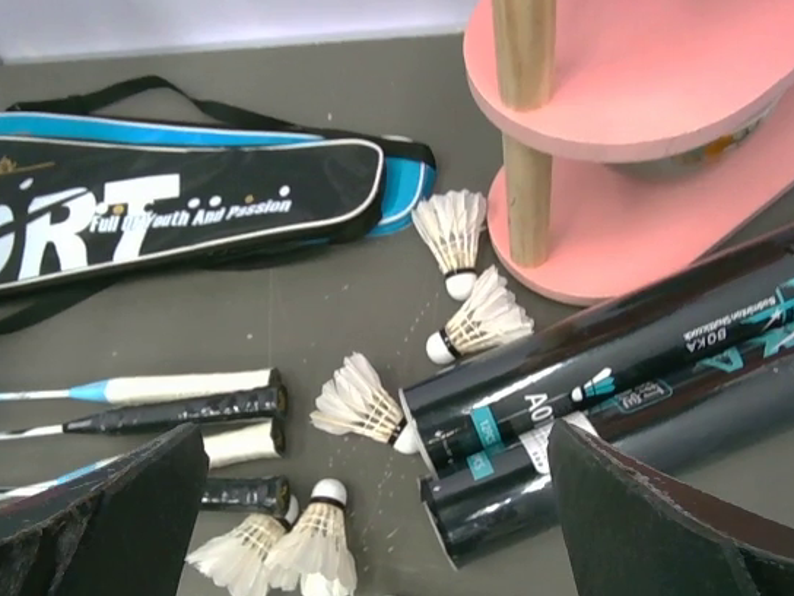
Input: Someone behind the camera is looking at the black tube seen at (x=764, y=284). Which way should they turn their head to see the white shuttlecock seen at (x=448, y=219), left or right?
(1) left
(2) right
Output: 1
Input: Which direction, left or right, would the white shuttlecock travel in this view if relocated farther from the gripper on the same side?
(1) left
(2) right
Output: 2
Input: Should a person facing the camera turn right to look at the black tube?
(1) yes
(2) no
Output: 2
